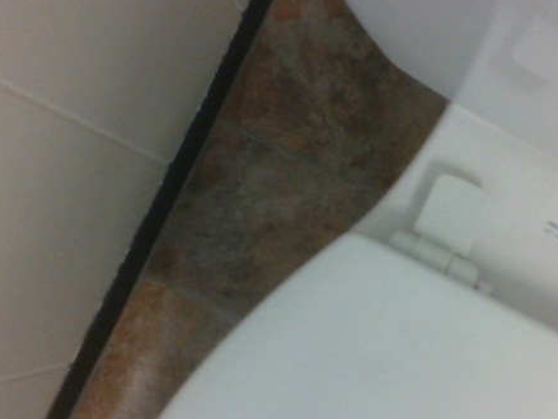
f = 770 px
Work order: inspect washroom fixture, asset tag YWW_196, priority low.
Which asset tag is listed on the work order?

The asset tag listed is YWW_196.

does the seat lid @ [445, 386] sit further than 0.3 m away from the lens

Yes.

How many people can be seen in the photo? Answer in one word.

Zero

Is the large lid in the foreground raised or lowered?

Lowered

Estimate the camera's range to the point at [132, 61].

0.679 m.

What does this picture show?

It shows part of a white toilet beside a pale tiled wall with black trim, above a brownish tiled floor.

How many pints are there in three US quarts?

There are six pints in three US quarts.

